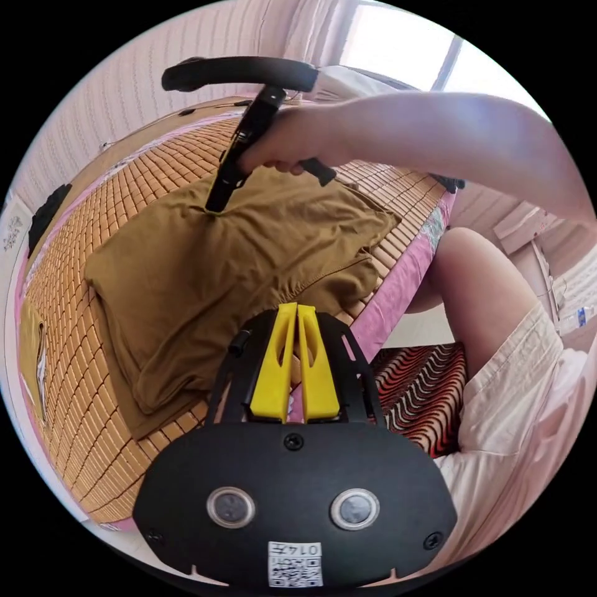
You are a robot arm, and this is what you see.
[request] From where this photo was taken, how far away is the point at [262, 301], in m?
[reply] 0.186 meters
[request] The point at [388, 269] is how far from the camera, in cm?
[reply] 23.5 centimeters
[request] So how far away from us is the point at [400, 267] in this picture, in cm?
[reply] 24.6 centimeters
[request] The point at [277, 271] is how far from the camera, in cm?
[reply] 19.9 centimeters
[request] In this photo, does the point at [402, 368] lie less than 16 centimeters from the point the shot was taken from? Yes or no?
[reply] no
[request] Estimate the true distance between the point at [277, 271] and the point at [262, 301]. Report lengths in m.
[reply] 0.040 meters
